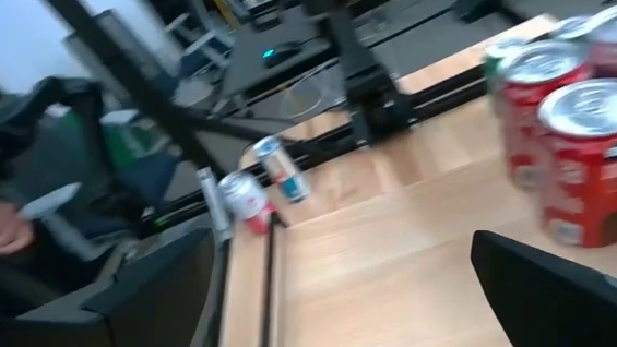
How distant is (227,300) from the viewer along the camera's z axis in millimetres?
607

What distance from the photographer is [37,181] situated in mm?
1599

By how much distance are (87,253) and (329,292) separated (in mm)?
1671

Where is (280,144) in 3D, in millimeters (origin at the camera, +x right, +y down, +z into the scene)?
(-50, -52, 641)

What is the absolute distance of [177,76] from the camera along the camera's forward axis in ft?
10.01

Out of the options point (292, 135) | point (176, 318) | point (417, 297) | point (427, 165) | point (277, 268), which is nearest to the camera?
point (176, 318)

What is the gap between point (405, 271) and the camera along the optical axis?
13.14 inches

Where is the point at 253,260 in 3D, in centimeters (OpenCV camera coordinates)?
(-9.9, 15.8, 64.5)

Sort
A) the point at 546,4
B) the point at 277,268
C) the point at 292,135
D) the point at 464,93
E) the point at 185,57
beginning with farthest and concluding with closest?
the point at 185,57
the point at 546,4
the point at 292,135
the point at 464,93
the point at 277,268

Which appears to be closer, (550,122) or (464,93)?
(550,122)

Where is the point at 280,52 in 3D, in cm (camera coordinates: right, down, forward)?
(-8.5, -36.3, 107.6)

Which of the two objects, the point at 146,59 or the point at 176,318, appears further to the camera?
the point at 146,59

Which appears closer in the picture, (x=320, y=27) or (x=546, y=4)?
(x=320, y=27)

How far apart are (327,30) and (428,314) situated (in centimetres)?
88.6

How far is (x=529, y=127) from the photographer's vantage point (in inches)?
10.91

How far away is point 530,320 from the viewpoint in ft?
0.26

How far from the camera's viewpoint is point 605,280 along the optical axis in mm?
70

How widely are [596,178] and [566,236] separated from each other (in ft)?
0.26

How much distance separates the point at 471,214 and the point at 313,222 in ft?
0.59

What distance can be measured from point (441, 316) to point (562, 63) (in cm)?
21.9

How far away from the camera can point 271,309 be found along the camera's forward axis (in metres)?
0.34

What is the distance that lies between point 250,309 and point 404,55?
2331 millimetres

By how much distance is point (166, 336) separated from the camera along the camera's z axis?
3.04 inches
